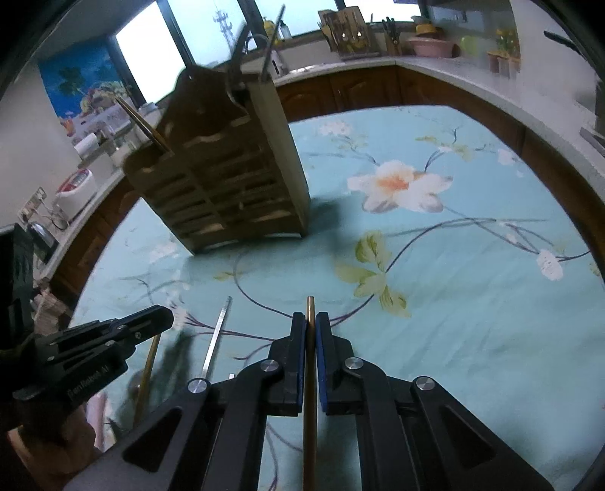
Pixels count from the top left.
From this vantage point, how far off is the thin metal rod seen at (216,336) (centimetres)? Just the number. 16.7
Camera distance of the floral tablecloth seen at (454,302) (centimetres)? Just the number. 12.9
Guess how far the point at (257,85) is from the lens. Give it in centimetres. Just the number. 12.6
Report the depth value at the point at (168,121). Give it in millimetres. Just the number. 176
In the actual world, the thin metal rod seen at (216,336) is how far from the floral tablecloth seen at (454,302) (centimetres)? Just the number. 17.5
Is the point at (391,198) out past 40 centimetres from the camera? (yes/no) No.
